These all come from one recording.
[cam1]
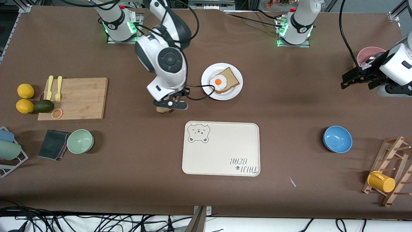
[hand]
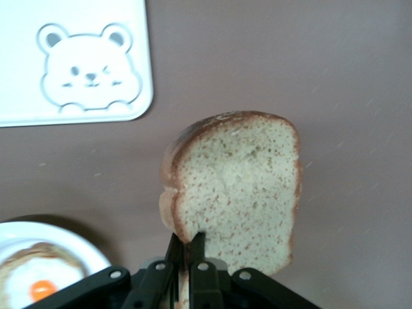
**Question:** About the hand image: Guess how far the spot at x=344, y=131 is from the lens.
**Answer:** 14.6 inches

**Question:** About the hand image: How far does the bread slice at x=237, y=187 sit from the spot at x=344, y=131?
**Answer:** 11.3 inches

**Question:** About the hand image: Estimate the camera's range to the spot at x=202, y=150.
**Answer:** 5.6 inches

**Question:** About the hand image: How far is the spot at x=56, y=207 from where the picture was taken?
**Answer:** 13.3 inches

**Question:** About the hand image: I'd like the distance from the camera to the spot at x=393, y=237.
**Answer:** 17.2 inches

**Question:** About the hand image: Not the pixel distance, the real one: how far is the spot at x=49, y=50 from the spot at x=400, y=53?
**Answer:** 18.0 inches

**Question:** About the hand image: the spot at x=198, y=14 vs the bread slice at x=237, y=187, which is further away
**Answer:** the spot at x=198, y=14

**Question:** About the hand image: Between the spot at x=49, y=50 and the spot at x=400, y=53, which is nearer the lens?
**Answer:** the spot at x=49, y=50

